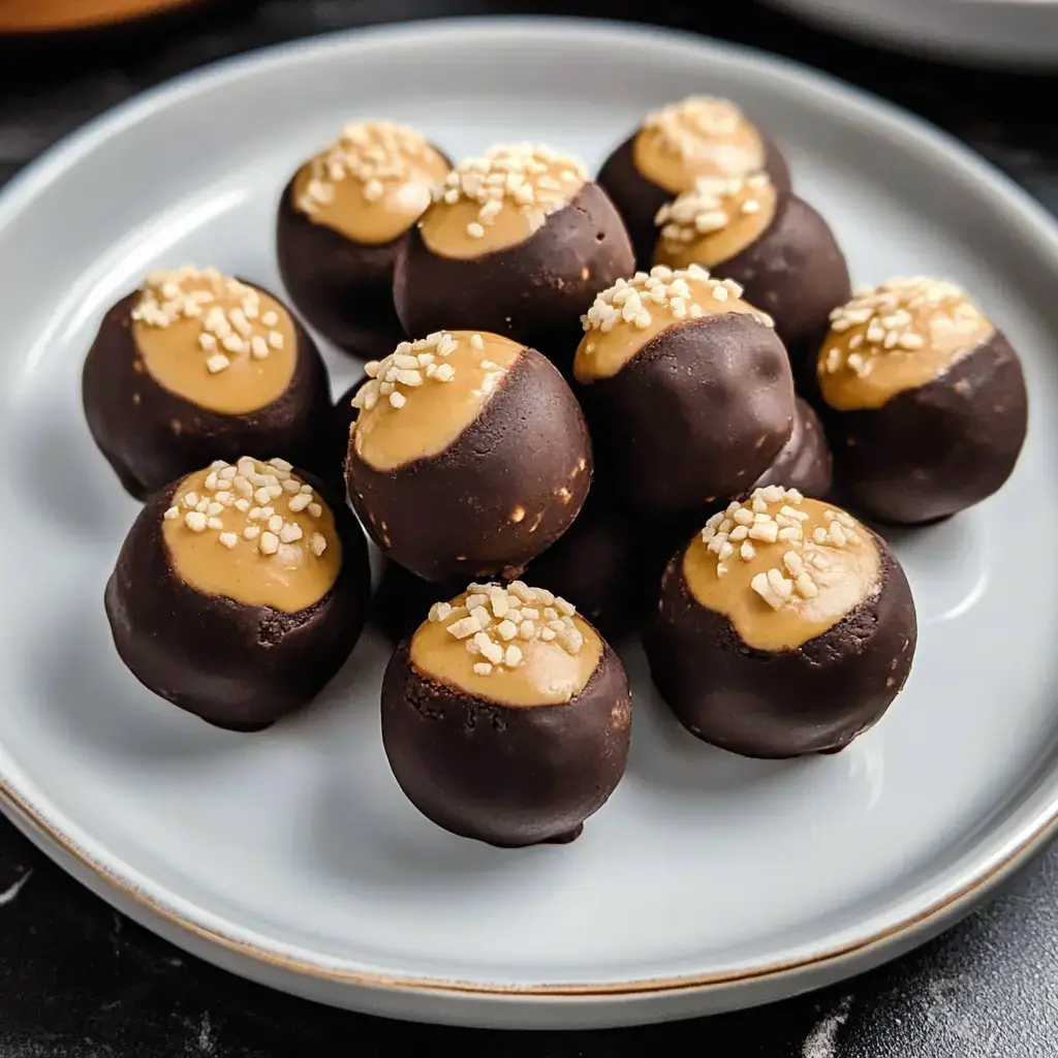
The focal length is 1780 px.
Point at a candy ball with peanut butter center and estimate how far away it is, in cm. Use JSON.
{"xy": [240, 591], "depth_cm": 21.5}
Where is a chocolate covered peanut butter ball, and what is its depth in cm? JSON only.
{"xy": [781, 627], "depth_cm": 21.1}
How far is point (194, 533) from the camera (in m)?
0.216
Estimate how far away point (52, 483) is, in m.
0.249
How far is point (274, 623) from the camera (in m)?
0.216
